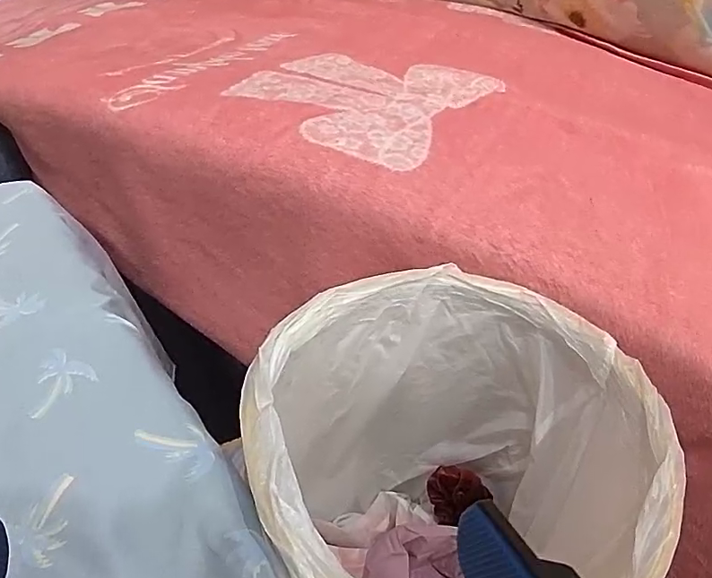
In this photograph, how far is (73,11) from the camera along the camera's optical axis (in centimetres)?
79.2

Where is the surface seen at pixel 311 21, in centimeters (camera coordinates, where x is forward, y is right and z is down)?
(71.8, -4.5, -37.9)

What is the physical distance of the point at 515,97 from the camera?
1.809ft

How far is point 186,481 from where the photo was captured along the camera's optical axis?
0.803 ft

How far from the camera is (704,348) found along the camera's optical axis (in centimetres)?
31.0

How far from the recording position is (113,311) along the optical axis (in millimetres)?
331

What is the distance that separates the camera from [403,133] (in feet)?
1.49

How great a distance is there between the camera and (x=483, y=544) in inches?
3.91

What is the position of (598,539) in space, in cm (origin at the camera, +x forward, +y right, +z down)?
(29.8, 16.1, 14.8)

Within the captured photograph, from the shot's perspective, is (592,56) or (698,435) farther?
(592,56)

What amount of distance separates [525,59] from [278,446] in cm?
62.1

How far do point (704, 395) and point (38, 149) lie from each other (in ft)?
2.35

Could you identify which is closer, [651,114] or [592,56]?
[651,114]

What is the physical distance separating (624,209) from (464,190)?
5.62 inches

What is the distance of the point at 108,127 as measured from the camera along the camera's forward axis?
19.03 inches

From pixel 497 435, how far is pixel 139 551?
28.4cm

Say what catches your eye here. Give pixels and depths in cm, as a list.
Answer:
- lined bin (455, 392): 40.5 cm

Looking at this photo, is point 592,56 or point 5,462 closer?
point 5,462
